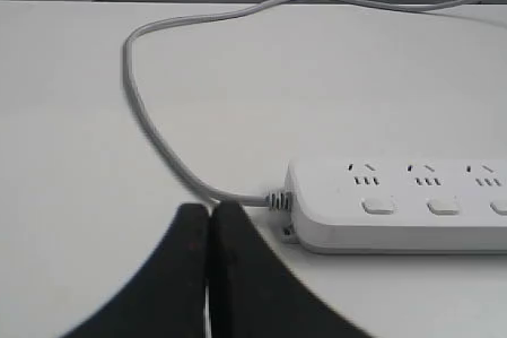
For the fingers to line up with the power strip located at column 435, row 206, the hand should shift 13.7 cm to the right.
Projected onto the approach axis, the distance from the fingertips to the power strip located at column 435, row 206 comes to 19.8 cm.
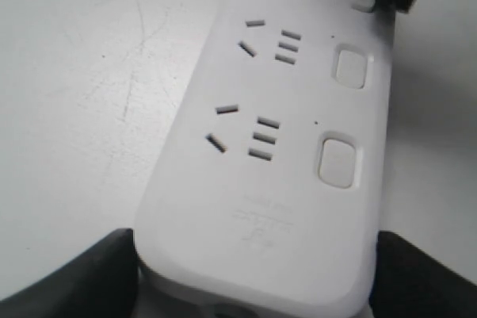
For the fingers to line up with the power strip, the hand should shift 0.3 cm to the right.
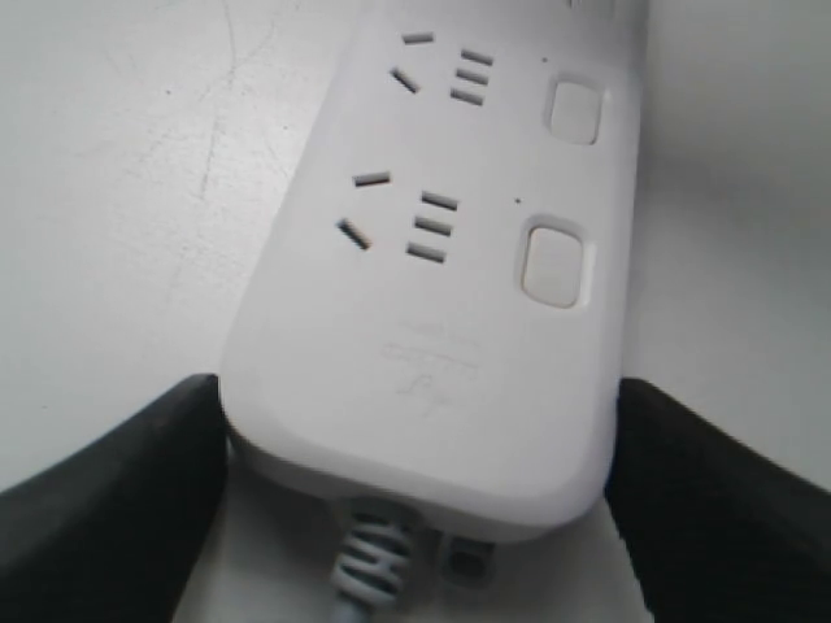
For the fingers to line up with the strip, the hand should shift 0.3 cm to the right.
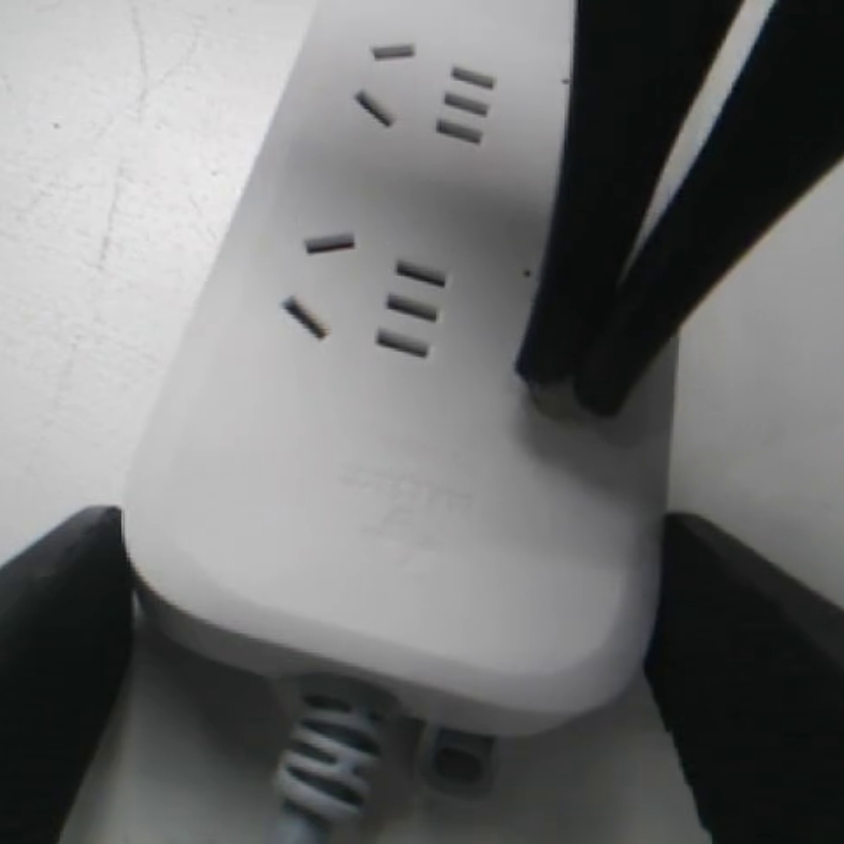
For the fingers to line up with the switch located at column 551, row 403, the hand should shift 1.9 cm to the right.
